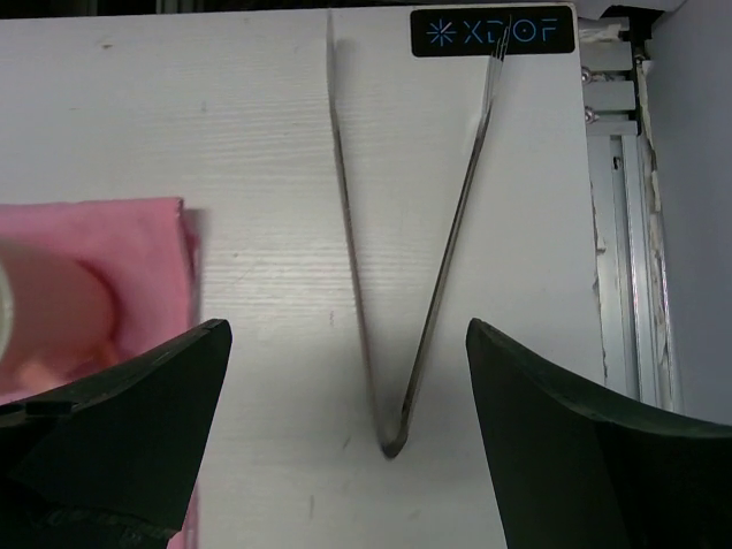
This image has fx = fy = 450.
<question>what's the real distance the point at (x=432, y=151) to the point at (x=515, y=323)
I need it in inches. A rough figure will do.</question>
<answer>Close to 5 in.</answer>
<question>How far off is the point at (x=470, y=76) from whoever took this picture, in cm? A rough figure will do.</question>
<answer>About 30 cm from the camera.</answer>
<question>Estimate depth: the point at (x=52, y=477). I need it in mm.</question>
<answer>About 67 mm from the camera.</answer>
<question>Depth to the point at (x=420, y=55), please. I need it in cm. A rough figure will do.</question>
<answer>I'd estimate 31 cm.</answer>
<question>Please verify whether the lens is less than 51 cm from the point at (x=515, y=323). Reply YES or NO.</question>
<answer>YES</answer>
